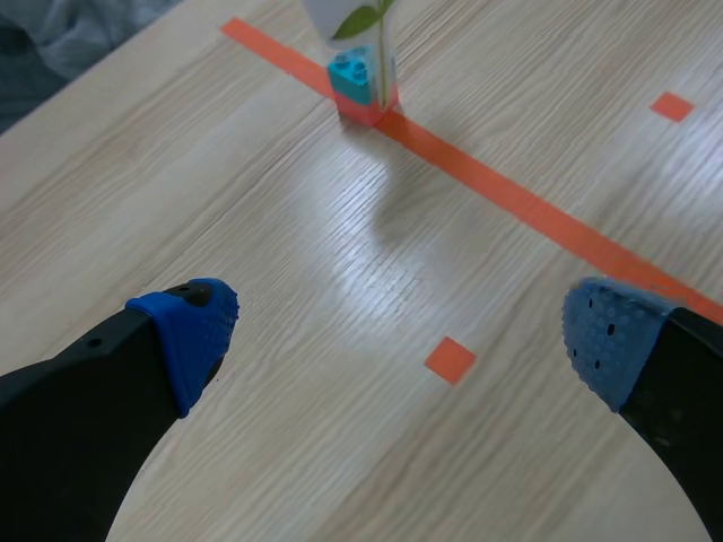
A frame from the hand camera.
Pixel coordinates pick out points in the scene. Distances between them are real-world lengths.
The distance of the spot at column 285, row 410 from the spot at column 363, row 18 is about 210 mm.
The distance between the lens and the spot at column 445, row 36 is 322 mm.
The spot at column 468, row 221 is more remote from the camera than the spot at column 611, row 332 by 168 mm.
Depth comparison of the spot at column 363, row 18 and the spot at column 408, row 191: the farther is the spot at column 408, row 191.
